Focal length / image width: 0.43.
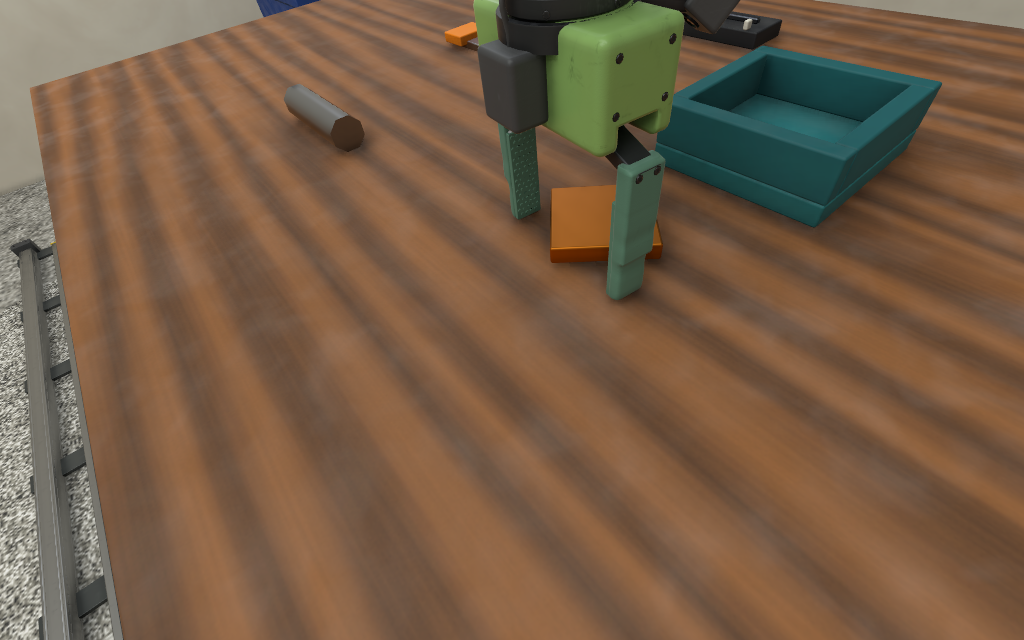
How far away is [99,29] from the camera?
2.26 meters

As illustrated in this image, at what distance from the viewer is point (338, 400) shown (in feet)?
0.88

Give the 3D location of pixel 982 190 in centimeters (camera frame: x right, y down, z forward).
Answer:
(33.6, -9.3, 33.0)

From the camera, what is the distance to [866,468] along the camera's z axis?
21.1 cm

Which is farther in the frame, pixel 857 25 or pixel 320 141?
pixel 857 25

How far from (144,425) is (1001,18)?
3.00 metres

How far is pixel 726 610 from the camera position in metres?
0.18

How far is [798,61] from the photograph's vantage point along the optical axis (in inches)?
15.17

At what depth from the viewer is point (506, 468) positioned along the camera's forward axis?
0.23 metres

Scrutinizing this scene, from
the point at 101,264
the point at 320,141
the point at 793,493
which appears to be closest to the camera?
the point at 793,493

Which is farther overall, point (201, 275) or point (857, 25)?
point (857, 25)

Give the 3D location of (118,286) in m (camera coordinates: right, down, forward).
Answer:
(-0.310, -0.026, 0.365)

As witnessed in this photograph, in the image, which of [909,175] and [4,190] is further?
[4,190]

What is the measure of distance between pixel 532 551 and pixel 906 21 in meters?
0.73

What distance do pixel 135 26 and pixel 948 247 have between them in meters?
3.31

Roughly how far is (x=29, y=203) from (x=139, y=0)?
1136mm

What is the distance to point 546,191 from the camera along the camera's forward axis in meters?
0.39

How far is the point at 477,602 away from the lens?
0.19m

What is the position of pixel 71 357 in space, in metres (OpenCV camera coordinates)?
(-1.395, 0.119, 1.465)

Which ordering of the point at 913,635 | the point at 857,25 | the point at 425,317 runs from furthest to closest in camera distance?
the point at 857,25 > the point at 425,317 > the point at 913,635

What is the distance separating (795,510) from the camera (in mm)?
203

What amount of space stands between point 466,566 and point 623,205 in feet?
0.62

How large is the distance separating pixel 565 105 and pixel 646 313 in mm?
132
